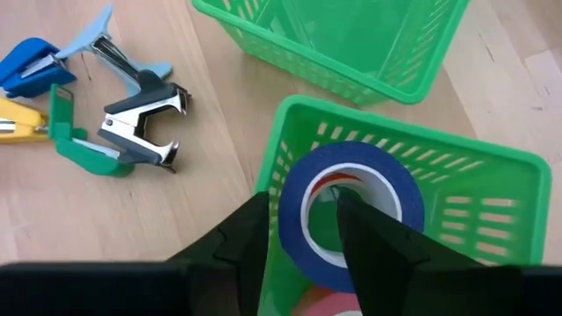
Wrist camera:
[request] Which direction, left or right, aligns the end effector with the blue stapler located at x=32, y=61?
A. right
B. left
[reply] B
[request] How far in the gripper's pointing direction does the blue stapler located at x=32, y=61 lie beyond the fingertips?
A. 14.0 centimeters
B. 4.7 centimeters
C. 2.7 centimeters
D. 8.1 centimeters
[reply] D
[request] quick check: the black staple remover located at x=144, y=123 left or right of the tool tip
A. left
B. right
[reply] A
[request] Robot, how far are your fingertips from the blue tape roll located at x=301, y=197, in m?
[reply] 0.005 meters.
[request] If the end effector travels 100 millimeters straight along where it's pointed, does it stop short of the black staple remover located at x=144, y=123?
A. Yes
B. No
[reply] B
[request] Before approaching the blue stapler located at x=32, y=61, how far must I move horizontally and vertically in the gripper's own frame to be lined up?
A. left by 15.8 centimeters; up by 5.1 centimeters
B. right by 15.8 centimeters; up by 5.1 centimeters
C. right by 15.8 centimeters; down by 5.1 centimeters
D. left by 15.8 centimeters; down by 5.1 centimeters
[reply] A
